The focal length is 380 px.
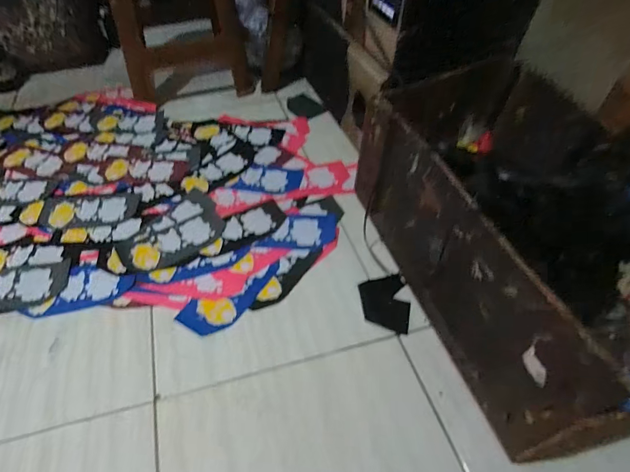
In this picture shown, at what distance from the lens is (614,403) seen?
15.58 inches

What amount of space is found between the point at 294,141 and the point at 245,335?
22.05 inches

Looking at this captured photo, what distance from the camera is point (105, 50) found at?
1342 mm

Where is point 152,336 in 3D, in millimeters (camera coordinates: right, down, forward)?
(-280, 173, 628)

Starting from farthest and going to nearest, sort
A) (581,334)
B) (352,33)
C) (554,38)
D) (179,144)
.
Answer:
(179,144), (352,33), (554,38), (581,334)

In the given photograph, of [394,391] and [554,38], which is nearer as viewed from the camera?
[394,391]

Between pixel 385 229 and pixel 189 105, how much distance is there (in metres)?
0.730

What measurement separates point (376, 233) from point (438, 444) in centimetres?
38.6

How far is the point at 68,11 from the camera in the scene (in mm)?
1120

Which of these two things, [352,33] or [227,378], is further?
[352,33]

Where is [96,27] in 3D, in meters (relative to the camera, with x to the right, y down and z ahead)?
(-0.770, -0.735, 1.270)

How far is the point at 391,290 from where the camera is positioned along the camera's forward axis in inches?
27.75

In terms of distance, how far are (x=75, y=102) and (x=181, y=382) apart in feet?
3.239

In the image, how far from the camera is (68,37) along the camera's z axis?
1.172 m

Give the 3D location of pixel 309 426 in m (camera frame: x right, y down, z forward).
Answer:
(-0.010, 0.278, 0.554)

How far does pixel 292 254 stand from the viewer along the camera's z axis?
754mm

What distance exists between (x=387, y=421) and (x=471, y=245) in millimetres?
279

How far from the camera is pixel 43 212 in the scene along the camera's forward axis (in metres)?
0.809

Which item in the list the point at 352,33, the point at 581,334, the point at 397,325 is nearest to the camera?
the point at 581,334

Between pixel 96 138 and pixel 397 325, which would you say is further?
pixel 96 138

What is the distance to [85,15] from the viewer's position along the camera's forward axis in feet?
3.934

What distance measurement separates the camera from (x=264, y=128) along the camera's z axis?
1.037 m

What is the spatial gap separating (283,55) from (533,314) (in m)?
0.967
